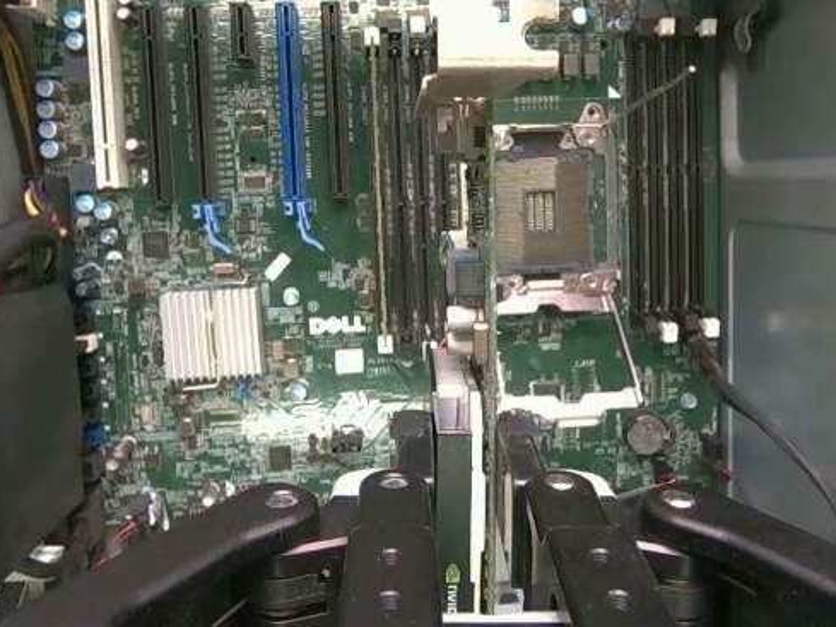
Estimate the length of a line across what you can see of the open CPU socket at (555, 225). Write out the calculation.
Physical size ≈ 8.7 cm
Edge pixels: (553, 124), (558, 307)
Size in the image = √((558 − 553)² + (307 − 124)²) = 183 px
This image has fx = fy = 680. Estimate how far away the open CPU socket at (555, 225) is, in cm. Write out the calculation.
Depth = focal length × physical size / size in the image = 680 × 8.7 / 183 = 32.3 cm
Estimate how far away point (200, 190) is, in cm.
30.7
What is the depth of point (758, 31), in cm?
30.1
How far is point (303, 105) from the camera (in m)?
0.311
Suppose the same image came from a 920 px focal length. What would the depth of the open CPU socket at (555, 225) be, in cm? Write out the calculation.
Depth = focal length × physical size / size in the image = 920 × 8.7 / 183 = 43.7 cm
